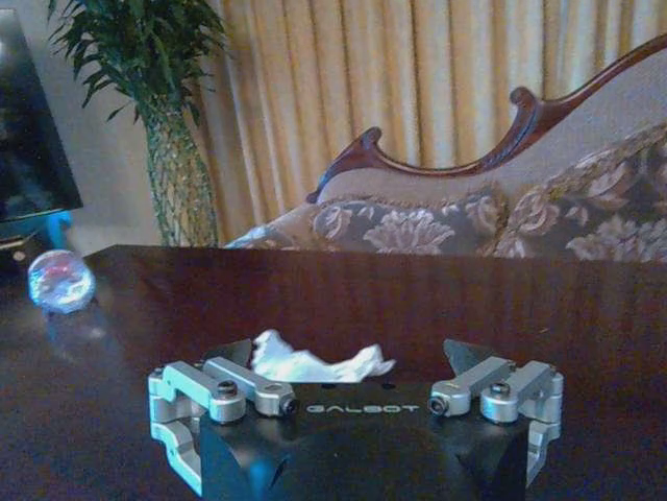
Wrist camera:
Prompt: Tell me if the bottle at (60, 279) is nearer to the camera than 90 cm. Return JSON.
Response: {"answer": true}

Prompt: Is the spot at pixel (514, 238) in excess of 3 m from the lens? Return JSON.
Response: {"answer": false}

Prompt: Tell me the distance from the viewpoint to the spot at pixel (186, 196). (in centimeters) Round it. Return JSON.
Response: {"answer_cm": 222}

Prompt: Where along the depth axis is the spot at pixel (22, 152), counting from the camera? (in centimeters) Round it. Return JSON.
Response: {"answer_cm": 197}

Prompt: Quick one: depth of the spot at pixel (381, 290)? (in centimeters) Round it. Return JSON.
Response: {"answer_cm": 42}

